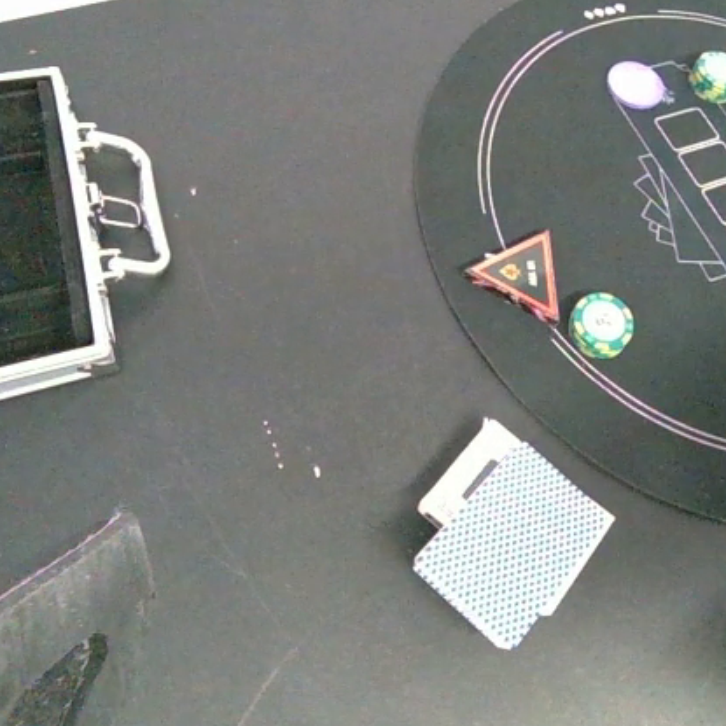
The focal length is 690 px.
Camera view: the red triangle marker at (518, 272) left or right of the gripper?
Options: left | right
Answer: right
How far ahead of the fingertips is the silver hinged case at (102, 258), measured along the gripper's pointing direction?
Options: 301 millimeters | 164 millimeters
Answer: 301 millimeters
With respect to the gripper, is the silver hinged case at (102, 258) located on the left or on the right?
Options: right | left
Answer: left
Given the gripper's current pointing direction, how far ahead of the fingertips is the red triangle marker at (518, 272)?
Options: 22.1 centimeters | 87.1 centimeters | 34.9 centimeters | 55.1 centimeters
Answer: 34.9 centimeters
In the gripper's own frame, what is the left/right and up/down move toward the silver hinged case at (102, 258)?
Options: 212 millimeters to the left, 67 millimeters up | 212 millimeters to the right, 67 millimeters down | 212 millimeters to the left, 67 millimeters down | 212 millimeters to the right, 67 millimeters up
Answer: 212 millimeters to the left, 67 millimeters down
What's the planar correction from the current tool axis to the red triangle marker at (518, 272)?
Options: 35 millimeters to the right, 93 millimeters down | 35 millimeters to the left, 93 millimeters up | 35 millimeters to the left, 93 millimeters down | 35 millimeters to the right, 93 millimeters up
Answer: 35 millimeters to the right, 93 millimeters down
